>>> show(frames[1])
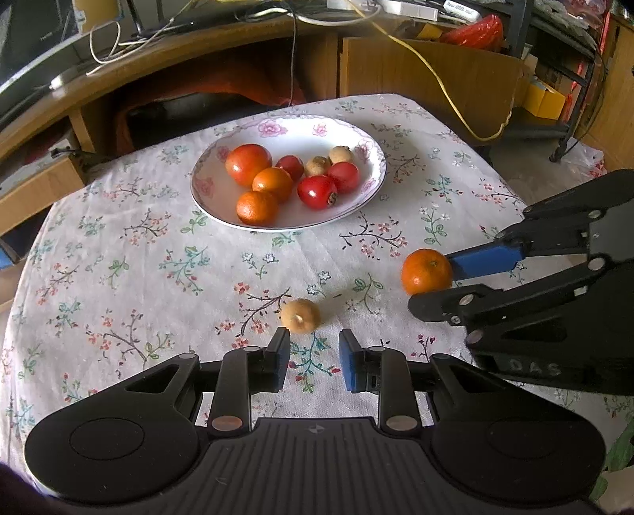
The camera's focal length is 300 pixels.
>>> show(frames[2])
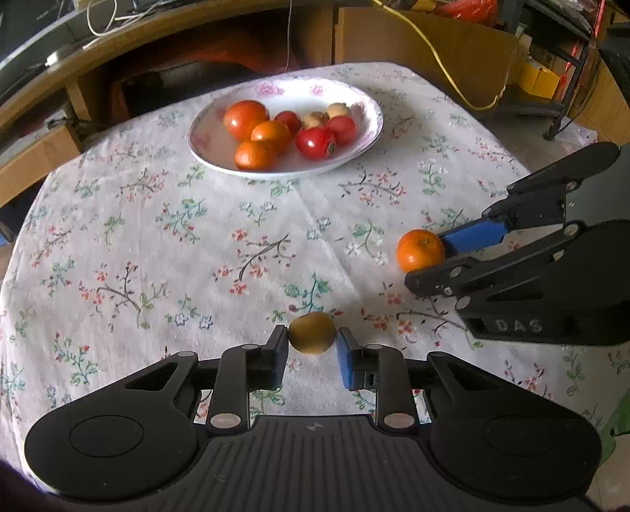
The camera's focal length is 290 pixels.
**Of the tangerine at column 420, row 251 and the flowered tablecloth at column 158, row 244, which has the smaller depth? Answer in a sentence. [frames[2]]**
When the tangerine at column 420, row 251 and the flowered tablecloth at column 158, row 244 are compared by distance to the camera, the closer is the tangerine.

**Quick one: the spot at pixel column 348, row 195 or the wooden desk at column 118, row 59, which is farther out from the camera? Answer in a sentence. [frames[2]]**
Of the wooden desk at column 118, row 59 and the spot at pixel column 348, row 195, the more remote from the camera is the wooden desk at column 118, row 59.

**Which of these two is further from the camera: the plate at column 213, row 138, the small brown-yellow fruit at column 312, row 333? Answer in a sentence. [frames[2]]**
Between the plate at column 213, row 138 and the small brown-yellow fruit at column 312, row 333, the more distant from the lens is the plate.

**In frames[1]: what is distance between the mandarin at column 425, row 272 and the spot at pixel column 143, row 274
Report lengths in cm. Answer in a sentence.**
The Euclidean distance from the mandarin at column 425, row 272 to the spot at pixel column 143, row 274 measures 22.5 centimeters.

